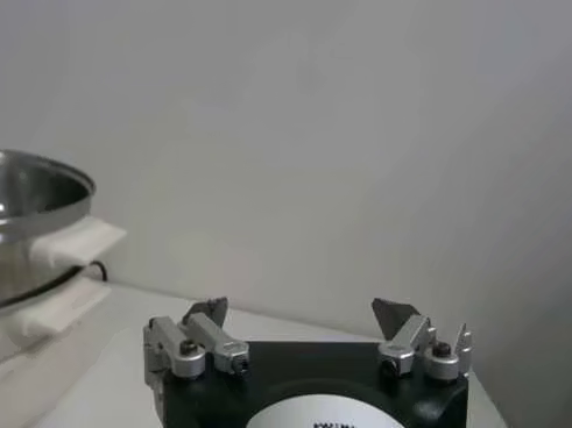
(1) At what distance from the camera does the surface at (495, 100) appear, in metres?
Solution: 0.517
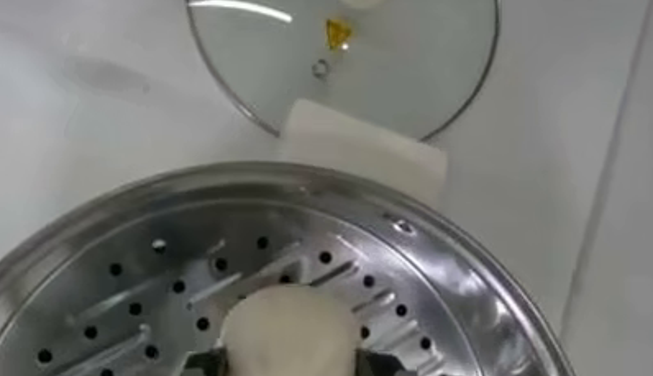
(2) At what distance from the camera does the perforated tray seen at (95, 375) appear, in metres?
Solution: 0.250
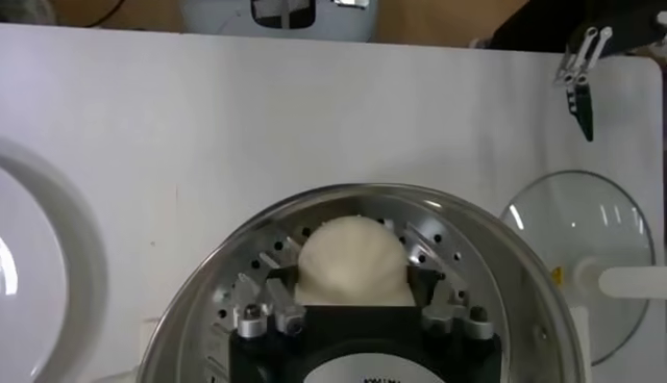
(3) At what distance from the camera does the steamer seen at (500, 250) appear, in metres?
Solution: 0.258
